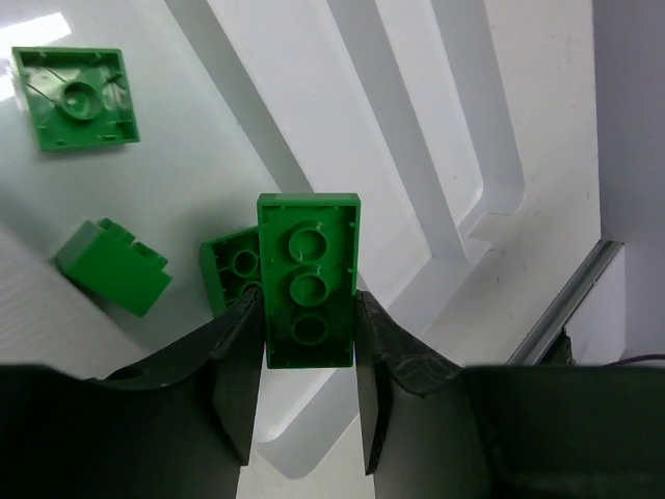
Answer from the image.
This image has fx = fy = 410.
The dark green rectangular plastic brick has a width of 3 centimetres.
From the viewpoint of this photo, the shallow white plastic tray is 26 centimetres away.
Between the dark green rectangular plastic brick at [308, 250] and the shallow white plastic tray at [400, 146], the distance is 15 centimetres.
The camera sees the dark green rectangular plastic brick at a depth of 13 centimetres.
